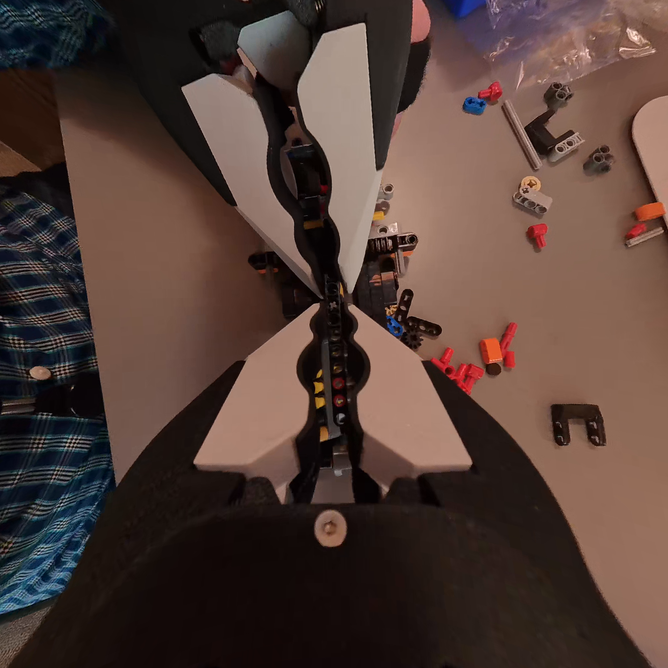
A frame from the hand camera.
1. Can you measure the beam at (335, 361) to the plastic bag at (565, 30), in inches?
Close to 11.4 inches.
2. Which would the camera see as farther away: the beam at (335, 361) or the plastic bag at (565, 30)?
Looks like the plastic bag.
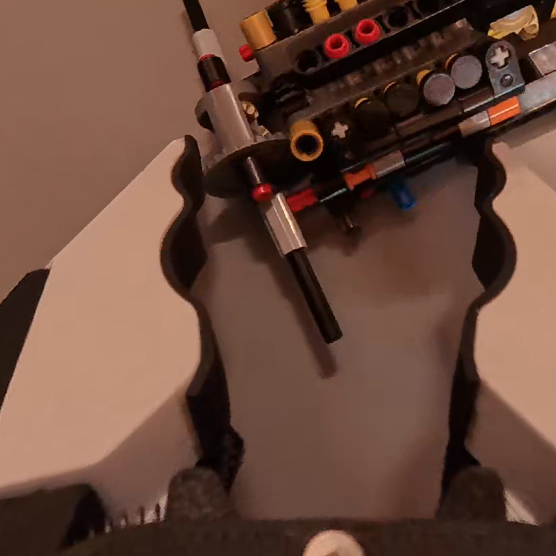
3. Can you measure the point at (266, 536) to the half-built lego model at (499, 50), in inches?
Close to 4.6 inches.
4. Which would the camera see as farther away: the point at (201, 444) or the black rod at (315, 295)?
Looks like the black rod at (315, 295).
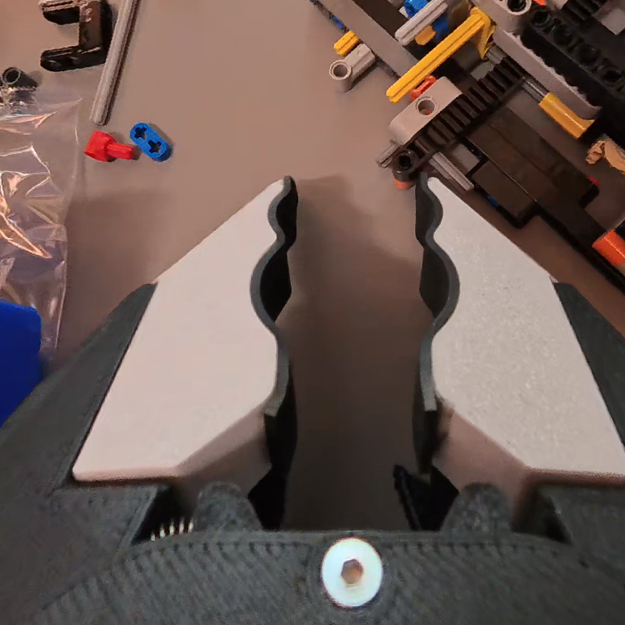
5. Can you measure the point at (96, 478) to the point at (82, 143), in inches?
Close to 5.6 inches.
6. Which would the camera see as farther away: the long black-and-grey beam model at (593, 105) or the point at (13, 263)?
Looks like the point at (13, 263).
